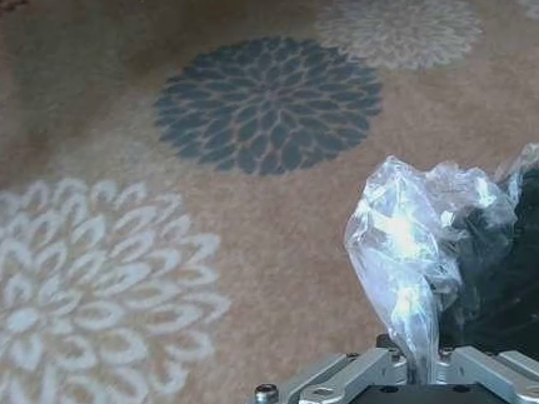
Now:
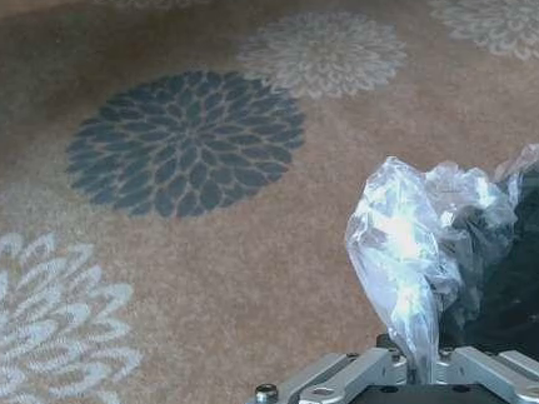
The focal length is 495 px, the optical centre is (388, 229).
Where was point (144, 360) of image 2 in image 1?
[233, 307]
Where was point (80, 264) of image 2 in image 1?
[170, 213]
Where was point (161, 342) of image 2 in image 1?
[248, 290]
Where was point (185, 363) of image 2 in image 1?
[271, 312]
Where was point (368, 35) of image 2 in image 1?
[442, 10]
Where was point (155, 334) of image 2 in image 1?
[242, 283]
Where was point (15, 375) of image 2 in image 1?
[115, 310]
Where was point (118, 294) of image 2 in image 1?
[206, 243]
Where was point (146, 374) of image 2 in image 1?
[235, 319]
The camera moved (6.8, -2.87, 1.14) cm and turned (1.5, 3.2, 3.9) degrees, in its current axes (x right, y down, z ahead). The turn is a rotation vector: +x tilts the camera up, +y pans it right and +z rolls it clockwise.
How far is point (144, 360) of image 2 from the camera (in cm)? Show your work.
Same point in image 1: (233, 307)
Lens distortion: small
Without the rotation = (233, 307) rotated by (-1.5, -3.2, -3.9) degrees = (208, 334)
Disparity in x = 208 - 144 = 64 px
Pixels from centre = 208 - 388 = -180 px
Depth = (focal length * move right - pixels from centre * move ahead) / disparity = (495 * 6.8 - (-180) * 1.14) / 64 = (3366 - (-205.2)) / 64 = 3571.2 / 64 = 55.8 cm
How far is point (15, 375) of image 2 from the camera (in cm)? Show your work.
Same point in image 1: (115, 310)
Lens distortion: too large to triangulate
Depth by eye: about 53.6 cm
